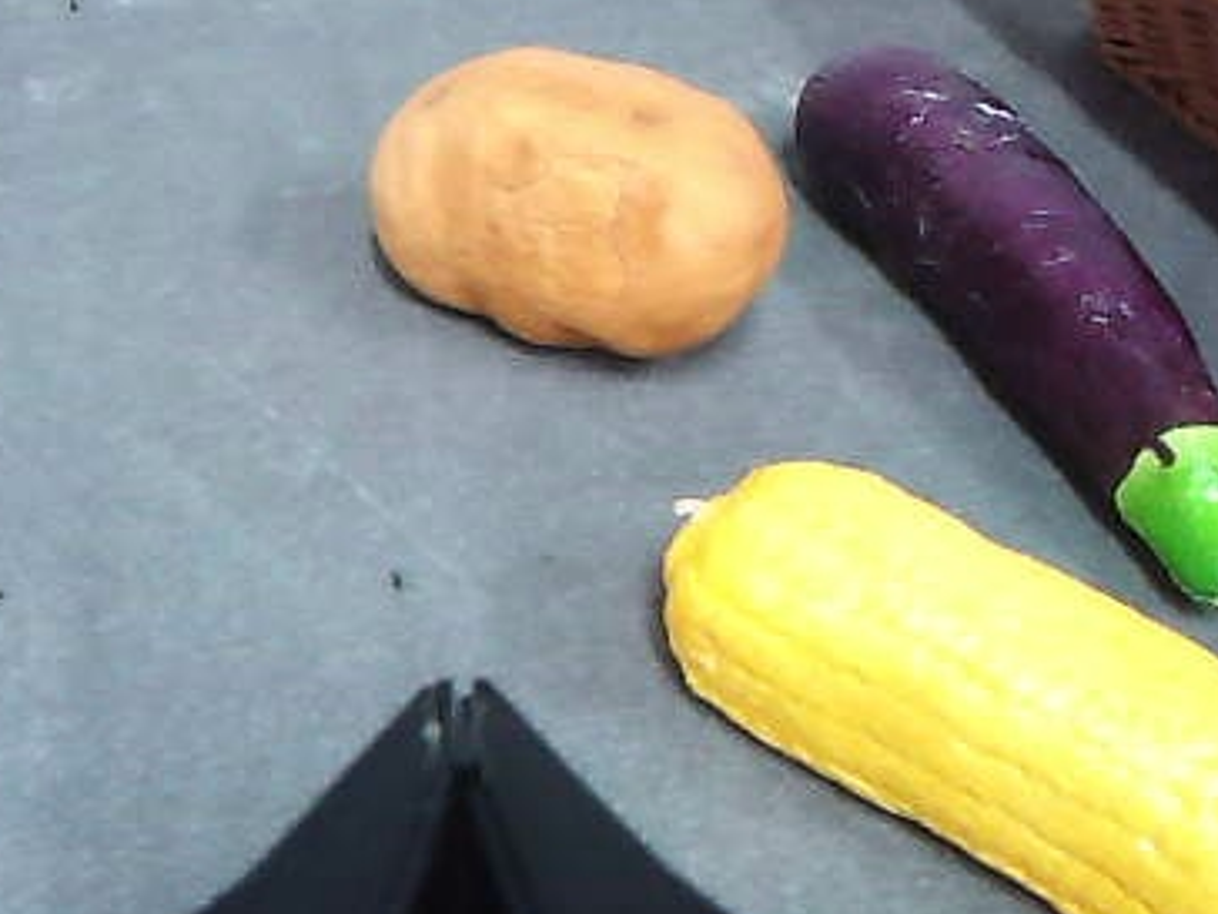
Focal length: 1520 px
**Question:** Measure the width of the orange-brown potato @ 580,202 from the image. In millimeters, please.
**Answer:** I'd estimate 60 mm.

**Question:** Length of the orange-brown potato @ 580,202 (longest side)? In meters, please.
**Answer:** I'd say 0.091 m.

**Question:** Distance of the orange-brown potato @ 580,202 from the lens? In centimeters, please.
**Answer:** 30.0 cm, roughly.

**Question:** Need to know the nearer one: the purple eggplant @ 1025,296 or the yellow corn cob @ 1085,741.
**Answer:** The yellow corn cob is nearer the lens.

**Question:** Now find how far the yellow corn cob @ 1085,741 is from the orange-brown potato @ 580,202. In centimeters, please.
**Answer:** It comes to 14.0 cm.

